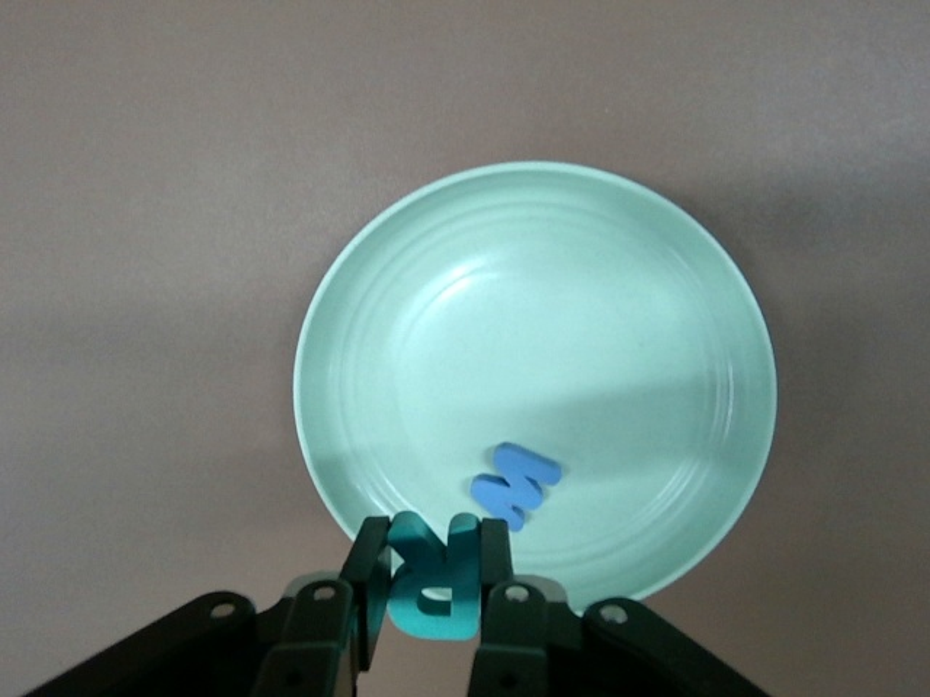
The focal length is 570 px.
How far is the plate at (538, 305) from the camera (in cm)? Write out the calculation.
Physical size ≈ 19.6 cm
Opposite edges: (312, 300), (769, 447)
Apparent size = √((769 - 312)² + (447 - 300)²) = 480 px
Depth = focal length · physical size / apparent size = 570 · 19.6 / 480 = 23.3 cm
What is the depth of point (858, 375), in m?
0.244
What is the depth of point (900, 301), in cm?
23.6
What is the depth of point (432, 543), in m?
0.146
